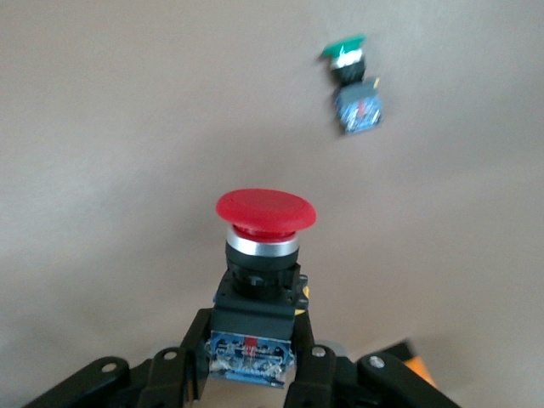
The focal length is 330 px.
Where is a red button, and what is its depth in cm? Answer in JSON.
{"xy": [263, 216], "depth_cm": 12.7}
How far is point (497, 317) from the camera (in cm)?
37.5
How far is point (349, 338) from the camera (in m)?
0.39
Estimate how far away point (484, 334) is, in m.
0.38
